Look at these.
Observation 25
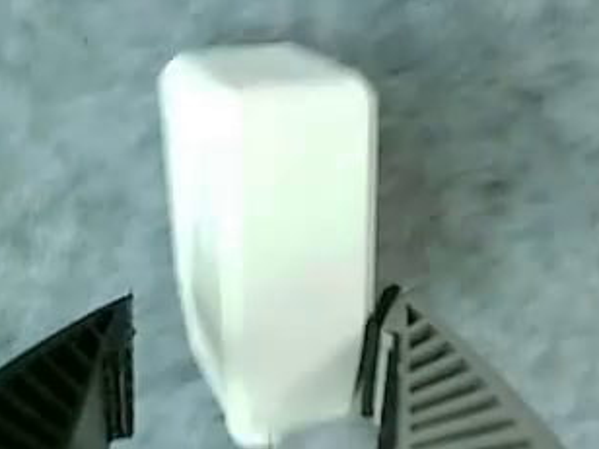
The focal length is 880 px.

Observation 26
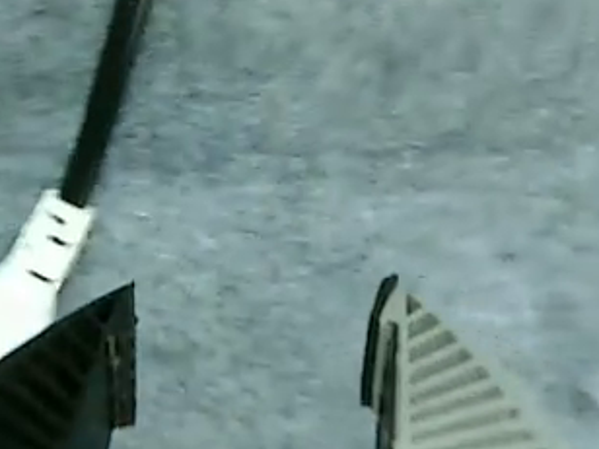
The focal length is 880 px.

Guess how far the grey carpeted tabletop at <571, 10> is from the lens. 13.8 cm
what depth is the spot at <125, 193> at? 14.8 cm
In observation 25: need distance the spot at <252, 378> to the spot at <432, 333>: 2.6 cm
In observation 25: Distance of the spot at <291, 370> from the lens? 12.9 cm
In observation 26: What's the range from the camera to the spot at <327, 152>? 14.6 cm
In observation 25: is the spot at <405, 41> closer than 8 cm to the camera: no
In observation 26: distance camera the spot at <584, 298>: 15.3 cm
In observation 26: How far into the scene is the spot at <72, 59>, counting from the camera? 14.2 cm
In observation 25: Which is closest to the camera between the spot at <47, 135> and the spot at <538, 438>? the spot at <538, 438>
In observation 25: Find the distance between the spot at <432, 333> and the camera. 12.3 cm
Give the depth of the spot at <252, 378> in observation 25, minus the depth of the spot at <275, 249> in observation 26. -2.2 cm
